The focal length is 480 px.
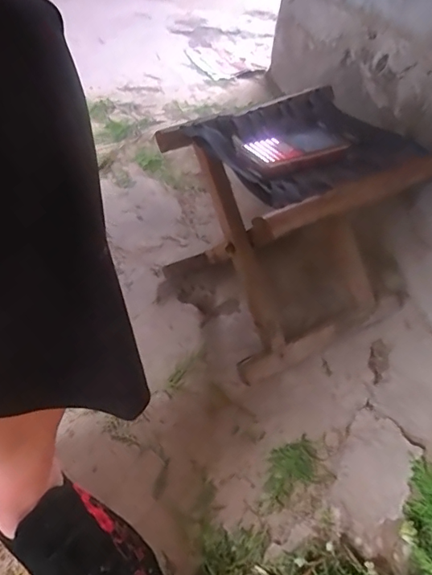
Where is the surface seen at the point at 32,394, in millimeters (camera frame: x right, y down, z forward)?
(-121, 70, 310)

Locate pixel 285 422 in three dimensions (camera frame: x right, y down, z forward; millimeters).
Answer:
(80, 156, 581)

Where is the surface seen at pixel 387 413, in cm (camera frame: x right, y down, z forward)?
(20.3, 15.0, 60.2)

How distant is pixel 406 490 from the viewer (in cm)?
53.2

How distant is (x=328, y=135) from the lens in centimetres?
58.1

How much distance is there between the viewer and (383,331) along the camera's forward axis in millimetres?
677

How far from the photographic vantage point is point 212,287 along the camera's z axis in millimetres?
717

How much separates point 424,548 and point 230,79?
3.876ft

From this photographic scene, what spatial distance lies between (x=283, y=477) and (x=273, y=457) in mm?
25

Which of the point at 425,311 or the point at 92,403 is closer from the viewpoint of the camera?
the point at 92,403

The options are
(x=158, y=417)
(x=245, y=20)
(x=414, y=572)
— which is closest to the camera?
(x=414, y=572)

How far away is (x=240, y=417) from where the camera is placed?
57.8 cm

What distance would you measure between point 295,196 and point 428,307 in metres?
0.355

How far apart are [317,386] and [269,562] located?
0.698 ft

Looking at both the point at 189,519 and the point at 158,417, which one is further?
the point at 158,417

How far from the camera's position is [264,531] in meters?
0.495

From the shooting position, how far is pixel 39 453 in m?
0.364

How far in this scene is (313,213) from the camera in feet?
1.500

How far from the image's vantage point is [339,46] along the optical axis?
39.00 inches

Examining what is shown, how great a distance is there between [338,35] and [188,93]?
0.419 metres

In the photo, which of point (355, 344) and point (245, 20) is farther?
point (245, 20)

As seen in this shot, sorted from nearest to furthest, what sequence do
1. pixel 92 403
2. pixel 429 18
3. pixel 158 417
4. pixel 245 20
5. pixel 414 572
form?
pixel 92 403
pixel 414 572
pixel 158 417
pixel 429 18
pixel 245 20

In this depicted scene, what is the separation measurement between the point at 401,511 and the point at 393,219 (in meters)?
0.460
